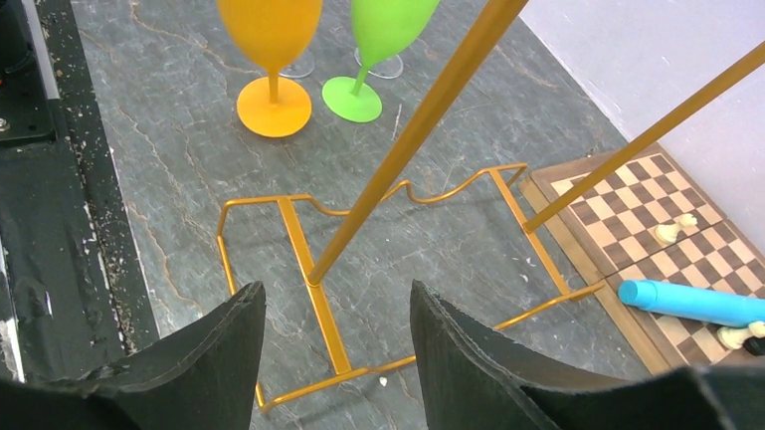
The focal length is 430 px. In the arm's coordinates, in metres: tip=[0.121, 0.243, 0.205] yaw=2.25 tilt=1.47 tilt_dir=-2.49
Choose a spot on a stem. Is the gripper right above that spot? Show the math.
Stem: at (365, 70)
Spot straight below the gripper: (261, 409)
Error right in the image ≈ 0.070 m
Error up in the image ≈ 0.340 m
Image right, in the arm's axes = (cos(yaw), sin(yaw)) = (cos(2.25), sin(2.25)) = (-0.628, 0.778)
Image up, in the arm's axes = (-sin(yaw), cos(yaw)) = (-0.778, -0.628)
Move = error right × image right + error up × image up = 0.070 × (-0.628, 0.778) + 0.340 × (-0.778, -0.628) = (-0.308, -0.159) m
New position = tip + move = (0.121, 0.243) + (-0.308, -0.159) = (-0.187, 0.084) m
Distance to move = √((-0.308)² + (-0.159)²) = 0.347 m
Lined up (within 0.02 m)? 0.347 ≥ 0.02, so no
